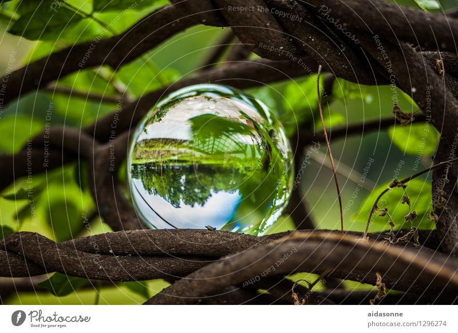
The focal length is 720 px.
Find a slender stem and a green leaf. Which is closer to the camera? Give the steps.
Slender stem: at (330, 153), depth ~ 34.5 cm
Green leaf: at (399, 207), depth ~ 40.0 cm
Depths: 34.5 < 40.0
Closer to the camera: slender stem
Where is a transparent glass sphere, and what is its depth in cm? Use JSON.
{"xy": [209, 162], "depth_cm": 35.9}
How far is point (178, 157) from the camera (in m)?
0.36
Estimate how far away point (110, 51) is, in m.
0.40
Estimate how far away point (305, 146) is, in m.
0.50
